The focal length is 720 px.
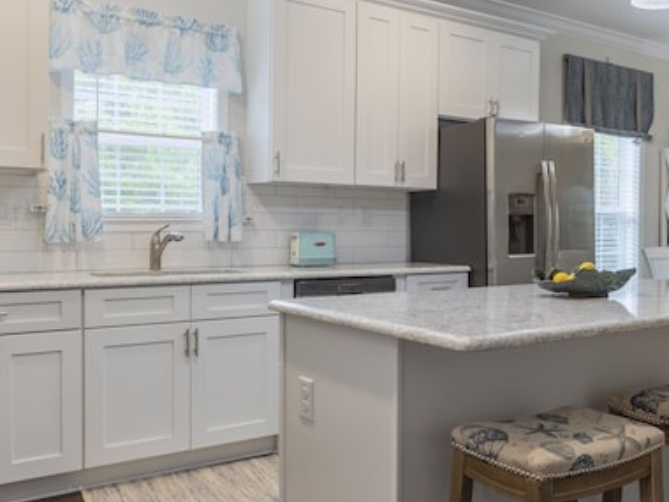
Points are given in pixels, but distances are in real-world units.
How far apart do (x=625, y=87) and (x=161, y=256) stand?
13.4 ft

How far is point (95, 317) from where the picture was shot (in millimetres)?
3126

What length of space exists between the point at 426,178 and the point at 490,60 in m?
0.92

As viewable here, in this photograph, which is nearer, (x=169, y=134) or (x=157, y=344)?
(x=157, y=344)

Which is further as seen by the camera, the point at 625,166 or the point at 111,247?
the point at 625,166

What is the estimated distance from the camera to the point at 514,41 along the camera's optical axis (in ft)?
15.3

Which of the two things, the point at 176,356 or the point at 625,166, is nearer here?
the point at 176,356

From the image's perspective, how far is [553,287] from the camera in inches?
91.7

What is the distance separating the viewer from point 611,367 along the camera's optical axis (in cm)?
227

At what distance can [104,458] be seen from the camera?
10.4ft

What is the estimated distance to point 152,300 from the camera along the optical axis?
325cm

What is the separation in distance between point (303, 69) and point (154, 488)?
220 centimetres

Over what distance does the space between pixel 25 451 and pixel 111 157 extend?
148 centimetres

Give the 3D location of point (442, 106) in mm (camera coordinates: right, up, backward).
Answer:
(672, 894, -4368)

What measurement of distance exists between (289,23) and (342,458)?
8.34 ft

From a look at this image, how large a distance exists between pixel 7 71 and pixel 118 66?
0.61 m

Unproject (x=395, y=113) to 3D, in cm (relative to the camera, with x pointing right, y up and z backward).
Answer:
(36, 81, -421)

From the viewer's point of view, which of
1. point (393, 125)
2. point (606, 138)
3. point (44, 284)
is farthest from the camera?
point (606, 138)

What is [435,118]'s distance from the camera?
14.3 feet

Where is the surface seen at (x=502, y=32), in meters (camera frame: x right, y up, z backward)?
(1.11, 1.44, -4.60)

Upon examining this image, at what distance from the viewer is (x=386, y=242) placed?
15.0 ft

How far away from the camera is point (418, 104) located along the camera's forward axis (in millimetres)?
4284

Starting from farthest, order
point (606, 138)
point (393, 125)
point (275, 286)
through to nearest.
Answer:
point (606, 138) > point (393, 125) > point (275, 286)
